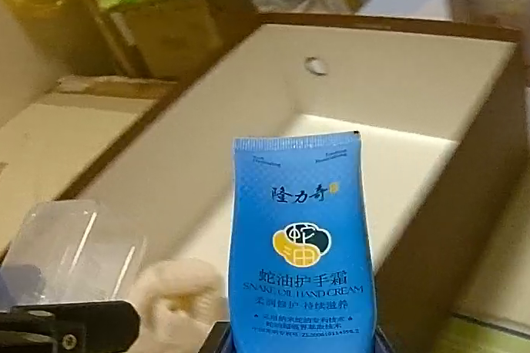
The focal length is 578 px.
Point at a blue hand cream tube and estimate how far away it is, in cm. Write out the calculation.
Pixel: (301, 277)
Edges: (229, 322), (375, 311)
Apparent span = sqrt((375 - 229)**2 + (322 - 311)**2) = 146 px
Physical span ~ 3.4 cm
Depth = focal length * physical span / apparent span = 578 * 3.4 / 146 = 13.5 cm
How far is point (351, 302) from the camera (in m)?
0.136
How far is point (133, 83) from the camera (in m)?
1.414
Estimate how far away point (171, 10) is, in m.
1.177
